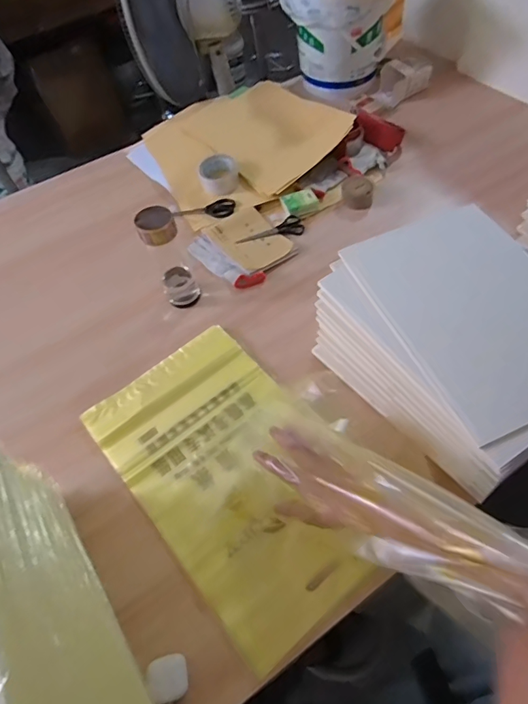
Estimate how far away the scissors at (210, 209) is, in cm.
101.1
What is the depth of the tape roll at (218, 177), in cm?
102.9
